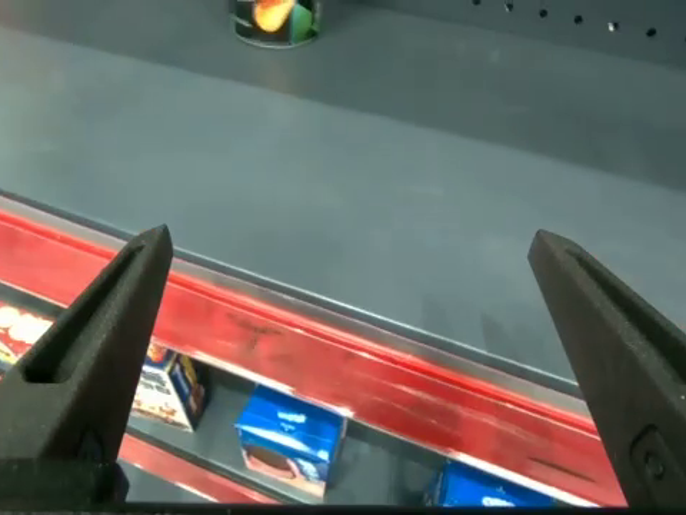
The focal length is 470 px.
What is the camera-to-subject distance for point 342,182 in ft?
0.804

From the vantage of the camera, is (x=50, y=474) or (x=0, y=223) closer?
(x=50, y=474)

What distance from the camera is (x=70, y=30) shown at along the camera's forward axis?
0.322m

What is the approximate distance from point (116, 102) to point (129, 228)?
10.5 centimetres

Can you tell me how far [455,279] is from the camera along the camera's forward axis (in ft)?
0.690

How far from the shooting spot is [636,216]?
0.243 meters

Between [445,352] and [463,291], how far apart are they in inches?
1.24

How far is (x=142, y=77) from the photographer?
29.1cm

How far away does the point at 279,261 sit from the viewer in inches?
8.27

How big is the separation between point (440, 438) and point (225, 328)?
104 mm

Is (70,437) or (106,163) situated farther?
(106,163)

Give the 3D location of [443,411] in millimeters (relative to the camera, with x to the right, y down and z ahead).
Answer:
(41, 63, 193)

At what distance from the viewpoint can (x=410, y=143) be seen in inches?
10.59

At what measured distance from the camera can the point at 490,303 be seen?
0.204 metres

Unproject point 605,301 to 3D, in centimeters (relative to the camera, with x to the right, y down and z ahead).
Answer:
(5.3, 0.9, 9.8)

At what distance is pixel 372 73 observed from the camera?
1.025 feet

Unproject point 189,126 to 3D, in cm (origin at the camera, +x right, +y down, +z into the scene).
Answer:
(-8.9, -7.5, 26.5)

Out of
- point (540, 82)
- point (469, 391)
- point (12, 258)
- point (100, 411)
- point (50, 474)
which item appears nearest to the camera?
point (50, 474)

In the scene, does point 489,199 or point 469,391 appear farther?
point 489,199

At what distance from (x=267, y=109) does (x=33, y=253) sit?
0.150 meters

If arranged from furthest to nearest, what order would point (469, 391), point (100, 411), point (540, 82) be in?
1. point (540, 82)
2. point (469, 391)
3. point (100, 411)

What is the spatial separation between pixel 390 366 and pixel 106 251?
137mm

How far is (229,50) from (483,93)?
17.3 cm
